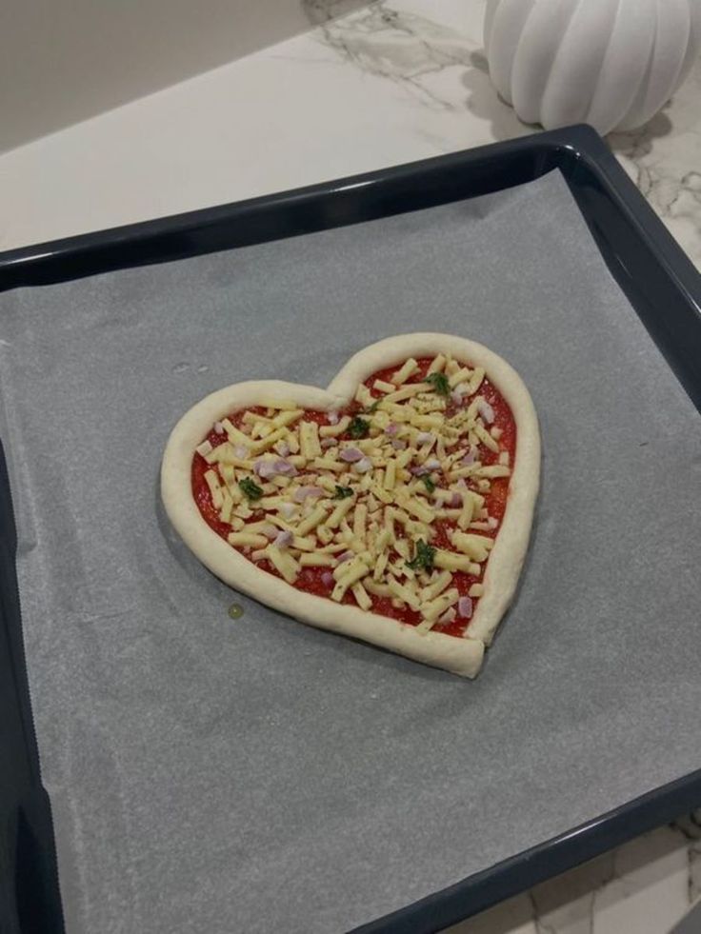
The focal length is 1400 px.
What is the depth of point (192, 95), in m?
1.037
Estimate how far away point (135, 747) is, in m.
0.748
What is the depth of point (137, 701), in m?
0.761
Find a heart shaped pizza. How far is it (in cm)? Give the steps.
Position in the image: (370, 496)
Endpoints: (161, 482), (532, 505)
Apparent size = √((532 - 161)² + (505 - 482)²) = 372 px
True size ≈ 21.5 cm
Distance = focal length × true size / apparent size = 1400 × 21.5 / 372 = 80.9 cm
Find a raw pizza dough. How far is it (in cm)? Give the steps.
Position in the image: (330, 402)
Endpoints: (161, 467), (530, 533)
Apparent size = √((530 - 161)² + (533 - 467)²) = 375 px
True size ≈ 21.5 cm
Distance = focal length × true size / apparent size = 1400 × 21.5 / 375 = 80.3 cm
